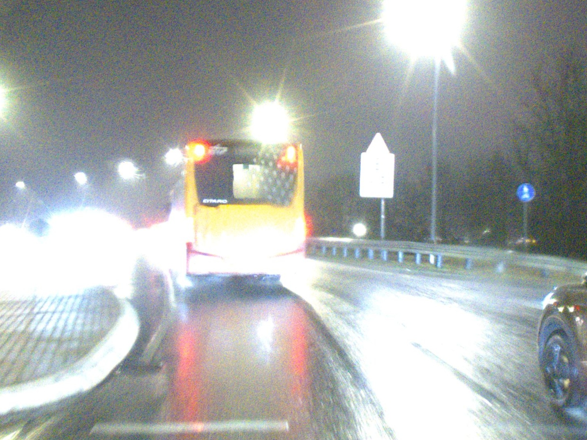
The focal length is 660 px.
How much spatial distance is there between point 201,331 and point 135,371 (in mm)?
6384

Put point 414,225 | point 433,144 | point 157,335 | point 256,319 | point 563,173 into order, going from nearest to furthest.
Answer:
point 157,335
point 256,319
point 433,144
point 563,173
point 414,225

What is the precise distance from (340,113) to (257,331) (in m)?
13.9

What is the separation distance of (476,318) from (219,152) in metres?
6.02

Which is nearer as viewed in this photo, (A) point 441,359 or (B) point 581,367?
(B) point 581,367

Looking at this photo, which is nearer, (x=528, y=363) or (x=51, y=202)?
(x=51, y=202)

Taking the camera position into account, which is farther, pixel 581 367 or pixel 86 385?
pixel 86 385

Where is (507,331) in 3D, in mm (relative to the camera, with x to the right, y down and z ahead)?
(2955, 1473, 8969)

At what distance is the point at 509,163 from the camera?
24.0 m

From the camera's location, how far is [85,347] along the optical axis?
7216mm

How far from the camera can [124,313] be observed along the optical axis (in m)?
9.93

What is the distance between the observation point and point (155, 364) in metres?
7.30

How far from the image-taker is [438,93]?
22163 mm

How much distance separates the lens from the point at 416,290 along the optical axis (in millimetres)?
14013

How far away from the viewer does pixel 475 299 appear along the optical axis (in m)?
12.7

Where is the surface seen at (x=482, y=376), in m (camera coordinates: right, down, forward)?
(1.90, 1.50, 6.53)

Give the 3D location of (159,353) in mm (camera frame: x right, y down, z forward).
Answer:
(-1552, 1476, 7765)

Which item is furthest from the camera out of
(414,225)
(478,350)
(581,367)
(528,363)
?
(414,225)

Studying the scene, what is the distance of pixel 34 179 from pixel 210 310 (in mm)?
7000

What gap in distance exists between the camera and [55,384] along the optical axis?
5.83 m

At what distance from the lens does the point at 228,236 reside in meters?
13.3

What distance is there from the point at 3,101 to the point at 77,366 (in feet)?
7.93

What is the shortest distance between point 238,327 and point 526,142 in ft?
48.9
